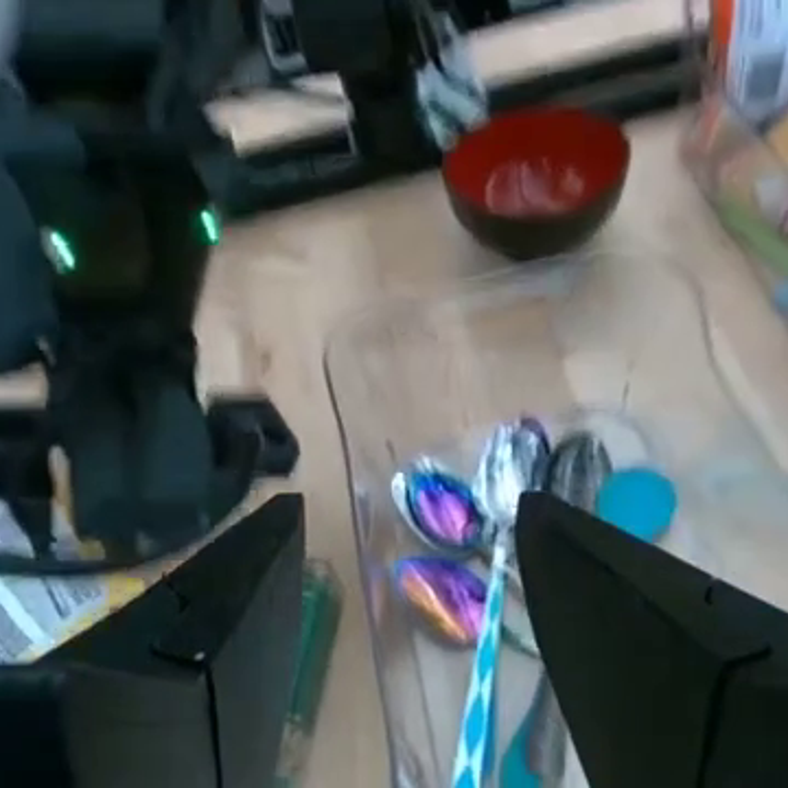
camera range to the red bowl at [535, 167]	47 cm
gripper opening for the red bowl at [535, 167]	11 cm
